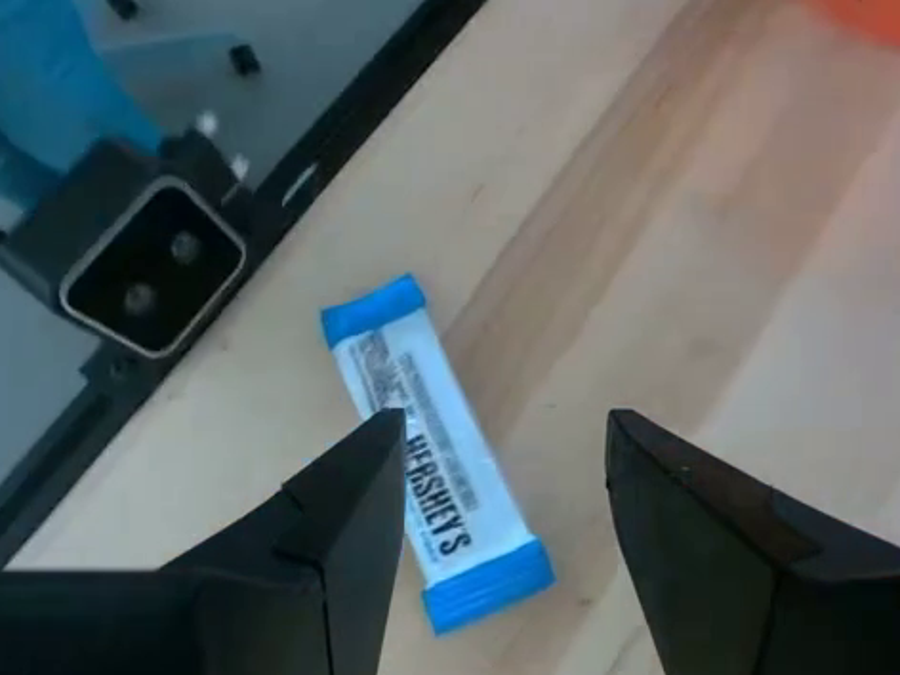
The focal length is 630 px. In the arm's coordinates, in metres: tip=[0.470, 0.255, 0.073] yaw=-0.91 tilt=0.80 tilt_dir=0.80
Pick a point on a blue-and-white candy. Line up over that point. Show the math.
Blue-and-white candy: pixel (431, 468)
Spot straight below the gripper: (534, 508)
Error right in the picture ≈ -0.025 m
Error up in the picture ≈ 0.008 m
Picture right, in the arm's axes = (cos(yaw), sin(yaw)) = (cos(-0.91), sin(-0.91)) = (0.614, -0.790)
Picture up, in the arm's axes = (-sin(yaw), cos(yaw)) = (0.790, 0.614)
Move = error right · picture right + error up · picture up = -0.025 · (0.614, -0.790) + 0.008 · (0.790, 0.614) = (-0.009, 0.025) m
New position = tip + move = (0.470, 0.255) + (-0.009, 0.025) = (0.461, 0.280) m
Length of the move = √((-0.009)² + 0.025²) = 0.027 m
Lined up already (within 0.02 m)? 0.027 ≥ 0.02, so no
